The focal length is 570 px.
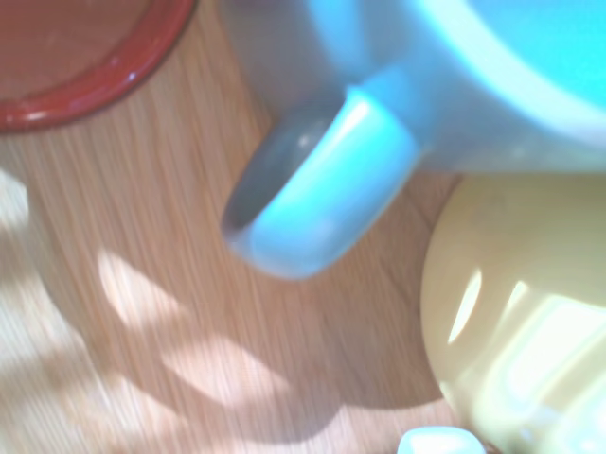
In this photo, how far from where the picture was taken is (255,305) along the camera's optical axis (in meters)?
0.14

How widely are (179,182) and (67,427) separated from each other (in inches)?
2.65

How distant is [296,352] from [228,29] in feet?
0.27

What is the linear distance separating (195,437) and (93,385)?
30mm

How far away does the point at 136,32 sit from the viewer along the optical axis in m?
0.13

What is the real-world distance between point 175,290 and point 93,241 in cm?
2.2

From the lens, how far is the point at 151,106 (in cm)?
13.0

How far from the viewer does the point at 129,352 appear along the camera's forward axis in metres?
0.14

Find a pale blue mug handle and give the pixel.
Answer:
[316, 183]

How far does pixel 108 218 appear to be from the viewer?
13.3 cm

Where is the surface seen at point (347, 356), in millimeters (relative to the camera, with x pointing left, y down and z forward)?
(-10, 34, 153)

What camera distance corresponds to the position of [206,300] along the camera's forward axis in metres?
0.14

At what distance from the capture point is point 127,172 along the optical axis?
5.20 inches

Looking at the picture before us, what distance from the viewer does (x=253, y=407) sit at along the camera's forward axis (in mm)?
151

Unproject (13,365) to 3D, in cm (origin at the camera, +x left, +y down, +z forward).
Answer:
(7.0, 3.2, 13.6)
